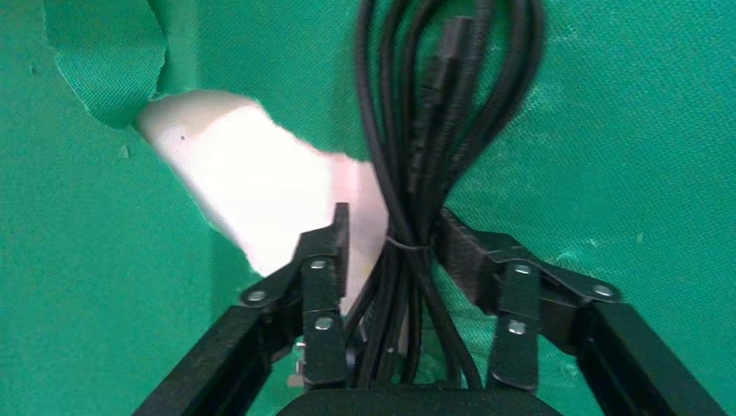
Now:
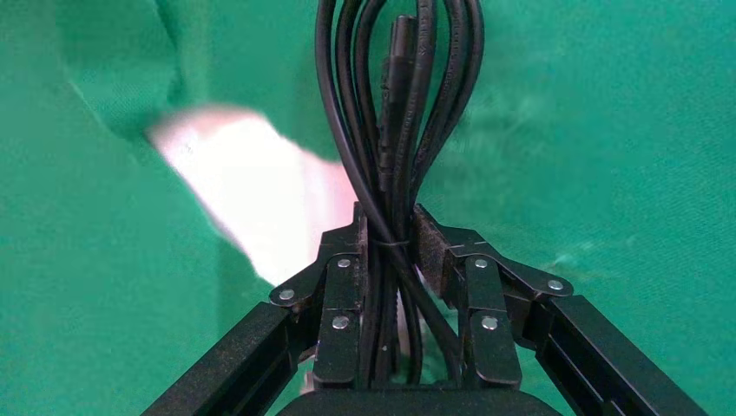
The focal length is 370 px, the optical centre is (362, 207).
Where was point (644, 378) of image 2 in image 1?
on the gripper
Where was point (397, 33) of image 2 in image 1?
moved
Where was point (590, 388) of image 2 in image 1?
on the gripper
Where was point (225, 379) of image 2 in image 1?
on the gripper
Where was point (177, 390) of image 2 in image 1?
on the gripper
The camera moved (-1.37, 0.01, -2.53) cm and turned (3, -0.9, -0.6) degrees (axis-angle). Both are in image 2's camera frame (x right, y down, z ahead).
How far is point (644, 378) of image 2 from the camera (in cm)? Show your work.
In image 1: it moves with the camera, so can't triangulate
Depth ≈ 8.0 cm
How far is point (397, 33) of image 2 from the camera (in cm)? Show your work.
In image 1: it moved, so can't triangulate
Depth ≈ 13.1 cm
